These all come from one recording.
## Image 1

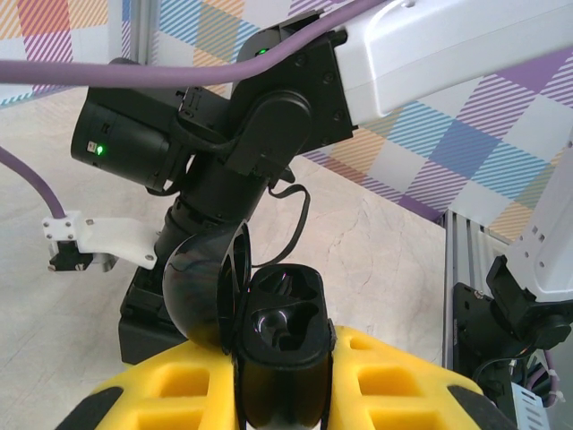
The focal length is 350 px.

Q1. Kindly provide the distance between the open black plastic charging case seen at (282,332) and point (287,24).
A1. Approximately 7.5 inches.

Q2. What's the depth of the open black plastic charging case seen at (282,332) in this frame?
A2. Approximately 3.3 inches.

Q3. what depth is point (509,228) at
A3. Approximately 27.1 inches.

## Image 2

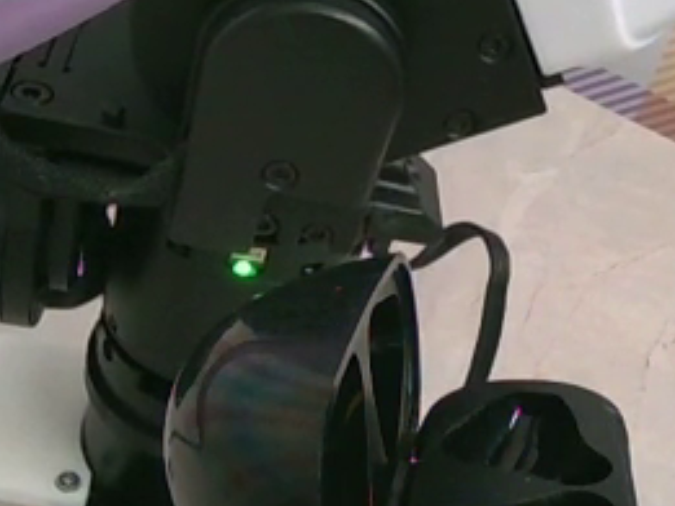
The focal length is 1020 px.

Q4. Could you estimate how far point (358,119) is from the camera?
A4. Approximately 6.8 inches.

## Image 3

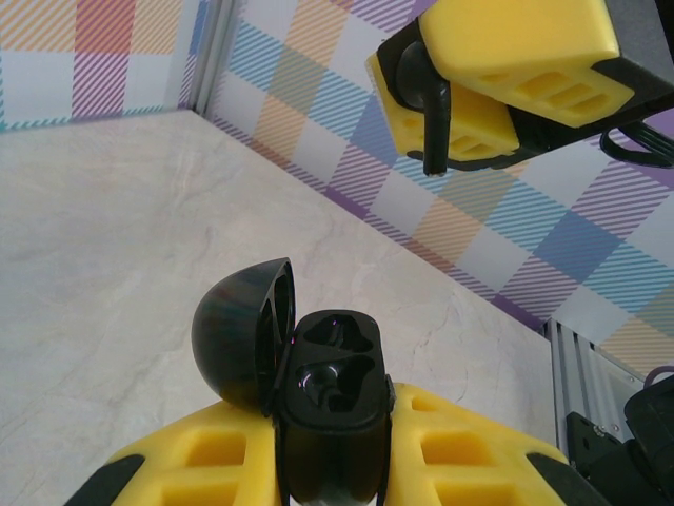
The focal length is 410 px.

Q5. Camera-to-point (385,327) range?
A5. Approximately 19.1 inches.

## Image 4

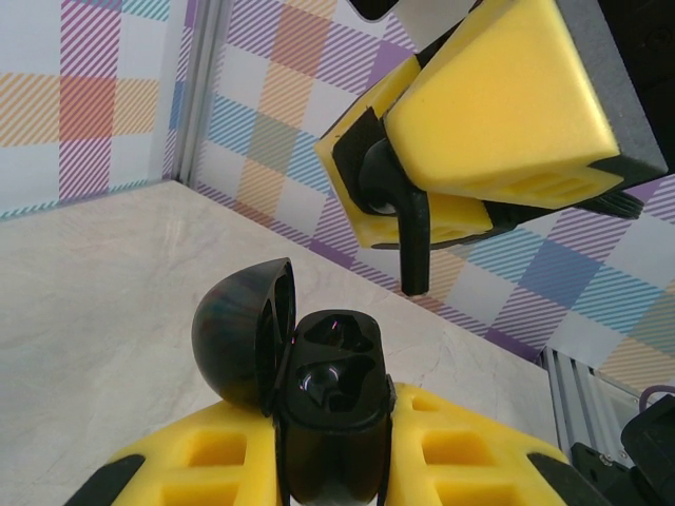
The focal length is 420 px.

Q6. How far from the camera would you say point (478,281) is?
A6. Approximately 27.2 inches.

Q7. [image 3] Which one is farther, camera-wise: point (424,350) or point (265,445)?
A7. Point (424,350).

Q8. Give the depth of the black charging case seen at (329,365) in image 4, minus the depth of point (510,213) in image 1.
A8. -23.2 inches.

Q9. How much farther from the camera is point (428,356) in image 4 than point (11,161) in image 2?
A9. 13.7 inches.

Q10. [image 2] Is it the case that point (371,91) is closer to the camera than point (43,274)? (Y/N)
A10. Y.

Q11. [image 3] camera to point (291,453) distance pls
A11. Approximately 2.7 inches.

